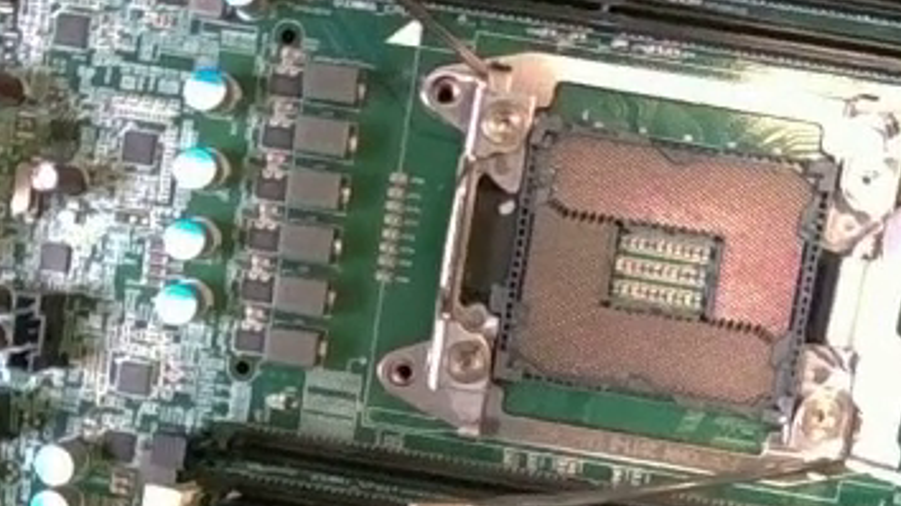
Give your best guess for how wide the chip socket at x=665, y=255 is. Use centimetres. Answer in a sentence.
To grasp the chip socket at x=665, y=255, the gripper must open about 5.8 cm.
